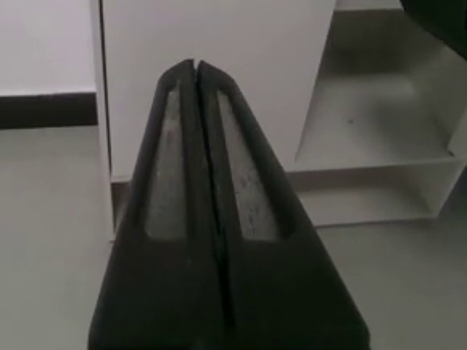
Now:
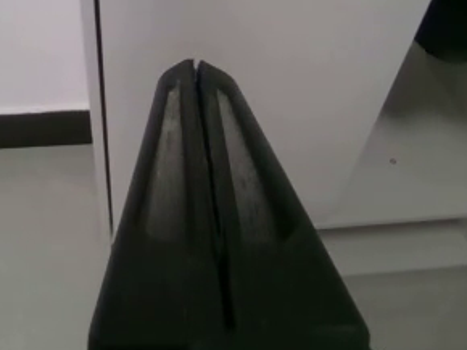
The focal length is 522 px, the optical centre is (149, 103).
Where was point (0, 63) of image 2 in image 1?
[19, 49]
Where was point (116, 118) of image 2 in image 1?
[118, 58]
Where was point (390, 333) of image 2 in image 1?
[353, 270]
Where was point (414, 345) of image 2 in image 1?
[373, 280]
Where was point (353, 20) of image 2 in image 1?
out of view
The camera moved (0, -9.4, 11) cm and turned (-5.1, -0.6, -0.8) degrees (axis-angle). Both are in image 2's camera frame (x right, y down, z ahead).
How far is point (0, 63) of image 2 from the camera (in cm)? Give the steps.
Match in image 1: (19, 49)
Lens distortion: small
Corrected for the turn = (19, 49) rotated by (5.1, 0.6, 0.8) degrees = (24, 0)
Disparity in y = 0 - 63 = -63 px
Pixels from centre = 0 - 103 = -103 px
Depth = (focal length · move down - pixels from centre · move ahead) / disparity = (522 · (-9.4) - (-103) · 11) / (-63) = (-4906.8 - (-1133)) / (-63) = -3773.8 / (-63) = 59.9 cm
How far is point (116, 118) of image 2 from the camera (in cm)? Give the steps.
Match in image 1: (118, 58)
Lens distortion: small
Corrected for the turn = (118, 58) rotated by (5.1, 0.6, 0.8) degrees = (124, 10)
Disparity in y = 10 - 118 = -108 px
Pixels from centre = 10 - 103 = -93 px
Depth = (focal length · move down - pixels from centre · move ahead) / disparity = (522 · (-9.4) - (-93) · 11) / (-108) = (-4906.8 - (-1023)) / (-108) = -3883.8 / (-108) = 36.0 cm
